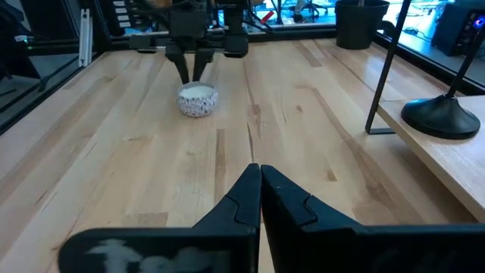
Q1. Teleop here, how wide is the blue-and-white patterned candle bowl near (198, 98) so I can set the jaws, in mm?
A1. 61 mm

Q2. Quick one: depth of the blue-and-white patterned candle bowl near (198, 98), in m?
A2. 0.360 m

